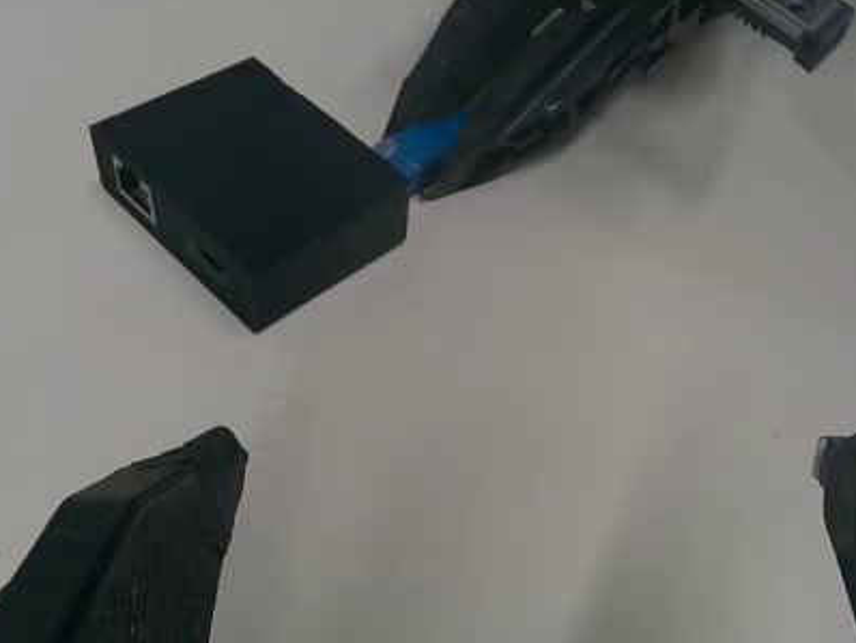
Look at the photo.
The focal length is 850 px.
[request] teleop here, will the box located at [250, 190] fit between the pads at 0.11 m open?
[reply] yes
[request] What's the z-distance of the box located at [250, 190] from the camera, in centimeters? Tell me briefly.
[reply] From where the picture was taken, the box located at [250, 190] is about 17.5 cm away.
